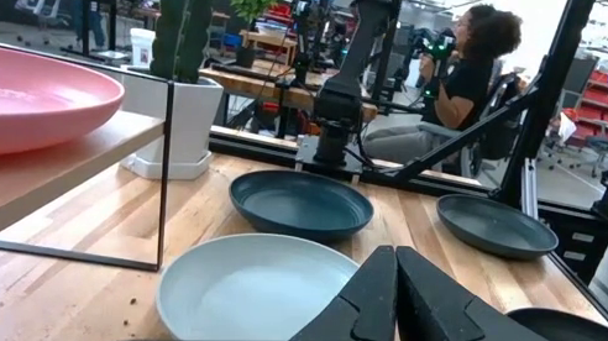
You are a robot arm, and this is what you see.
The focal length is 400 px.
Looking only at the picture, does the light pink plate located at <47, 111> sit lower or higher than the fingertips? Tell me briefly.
In the picture, the light pink plate located at <47, 111> appears higher than the fingertips.
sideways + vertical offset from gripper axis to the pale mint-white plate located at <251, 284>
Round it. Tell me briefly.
Move 12 cm left and 17 cm down.
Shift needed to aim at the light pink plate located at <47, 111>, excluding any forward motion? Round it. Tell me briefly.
I'd say 16 cm left and 3 cm up.
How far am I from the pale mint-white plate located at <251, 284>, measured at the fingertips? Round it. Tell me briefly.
Roughly 33 cm.
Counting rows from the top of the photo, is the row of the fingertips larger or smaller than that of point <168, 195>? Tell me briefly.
The row number is larger for the fingertips.
